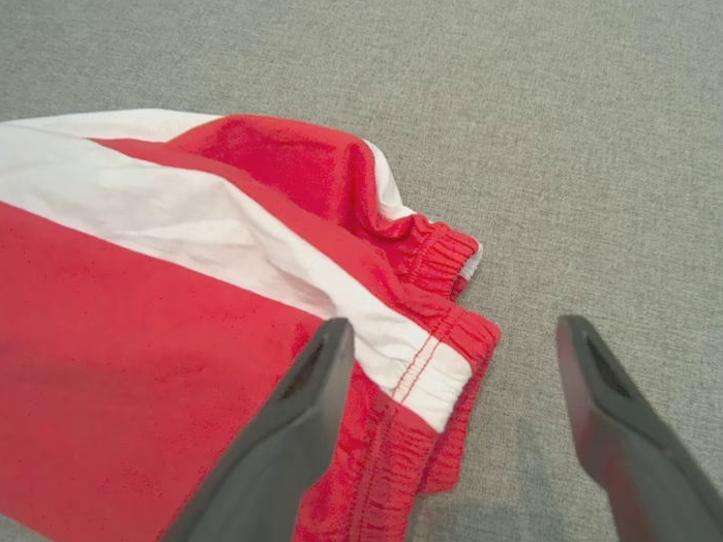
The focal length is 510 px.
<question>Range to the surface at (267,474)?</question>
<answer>The camera is 7.2 cm from the surface at (267,474).</answer>
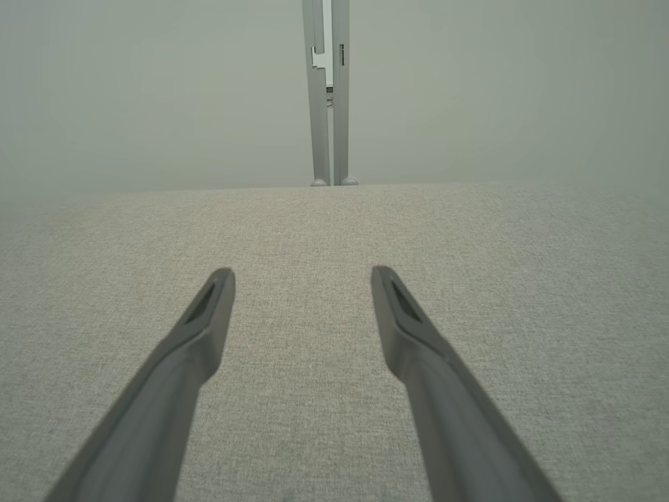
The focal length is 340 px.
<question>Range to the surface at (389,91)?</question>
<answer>The camera is 68.3 cm from the surface at (389,91).</answer>
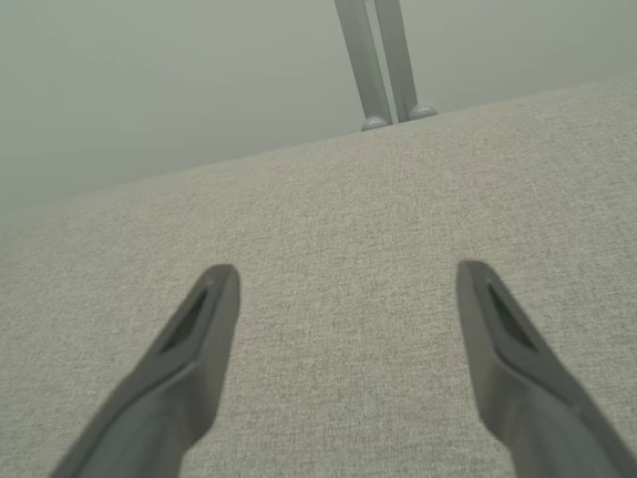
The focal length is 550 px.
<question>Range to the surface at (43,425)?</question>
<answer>The camera is 27.4 cm from the surface at (43,425).</answer>
